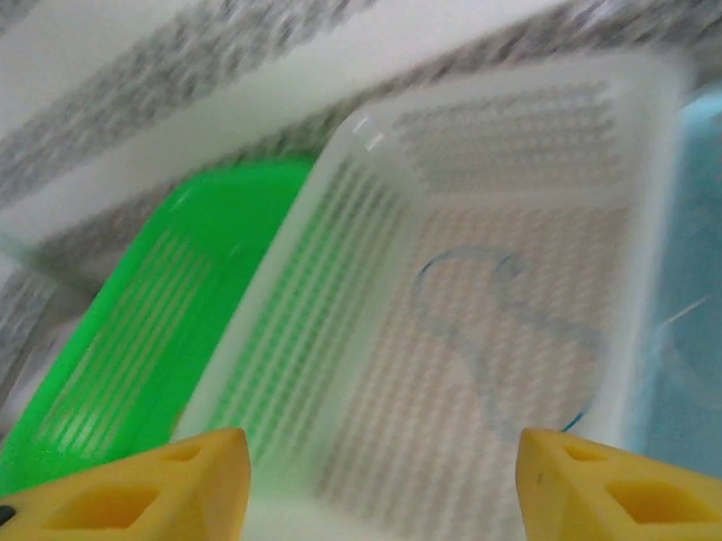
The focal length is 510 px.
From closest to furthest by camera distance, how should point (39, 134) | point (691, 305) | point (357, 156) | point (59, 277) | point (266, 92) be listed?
point (691, 305), point (357, 156), point (266, 92), point (39, 134), point (59, 277)

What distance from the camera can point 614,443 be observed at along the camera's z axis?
0.623 feet

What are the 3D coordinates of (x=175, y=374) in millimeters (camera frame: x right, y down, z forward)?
(-198, 111, 552)

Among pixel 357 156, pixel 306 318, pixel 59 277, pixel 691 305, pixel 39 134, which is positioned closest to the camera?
pixel 691 305

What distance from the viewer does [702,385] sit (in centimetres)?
26.7

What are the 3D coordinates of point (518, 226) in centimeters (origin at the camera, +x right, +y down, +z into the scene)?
(12.4, -3.5, 39.3)

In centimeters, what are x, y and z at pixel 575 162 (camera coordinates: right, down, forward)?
(15.6, -7.8, 35.9)

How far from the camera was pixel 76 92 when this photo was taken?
501 mm

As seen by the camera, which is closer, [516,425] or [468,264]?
[516,425]

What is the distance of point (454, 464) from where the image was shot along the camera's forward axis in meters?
0.325

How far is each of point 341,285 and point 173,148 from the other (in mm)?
267

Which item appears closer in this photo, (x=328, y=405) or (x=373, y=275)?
(x=328, y=405)

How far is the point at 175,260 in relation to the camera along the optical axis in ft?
1.913

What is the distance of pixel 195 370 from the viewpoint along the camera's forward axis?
1.758ft

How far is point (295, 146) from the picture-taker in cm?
51.4

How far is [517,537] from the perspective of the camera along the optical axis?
0.282m

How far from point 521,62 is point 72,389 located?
0.518 meters

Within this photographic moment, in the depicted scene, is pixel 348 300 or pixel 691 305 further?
pixel 348 300

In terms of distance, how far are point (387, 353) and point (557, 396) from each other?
13.8 centimetres

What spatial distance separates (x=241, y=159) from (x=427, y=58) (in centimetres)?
23.3

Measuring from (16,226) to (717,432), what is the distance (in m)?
0.838

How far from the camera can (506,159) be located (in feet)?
1.277

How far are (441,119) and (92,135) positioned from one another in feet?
1.271
